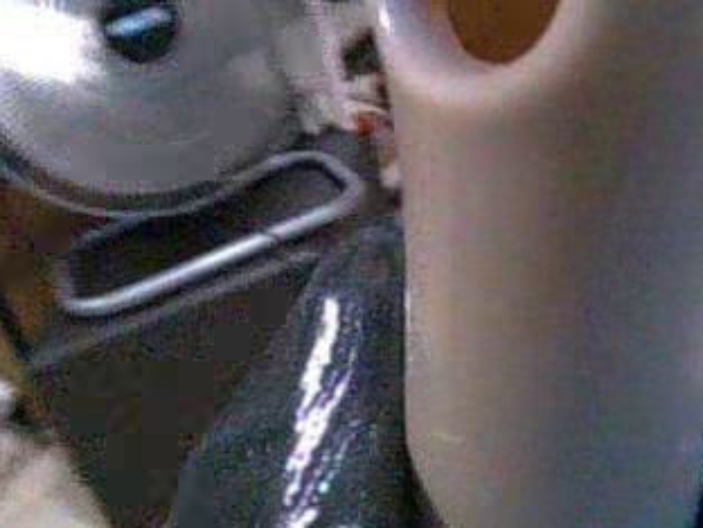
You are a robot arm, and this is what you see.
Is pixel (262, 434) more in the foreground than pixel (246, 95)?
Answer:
yes
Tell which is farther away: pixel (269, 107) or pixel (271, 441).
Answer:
pixel (269, 107)
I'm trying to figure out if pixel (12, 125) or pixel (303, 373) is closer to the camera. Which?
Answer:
pixel (303, 373)
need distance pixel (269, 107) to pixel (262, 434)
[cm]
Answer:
102.1 cm
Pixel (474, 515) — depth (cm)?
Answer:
6.1 cm
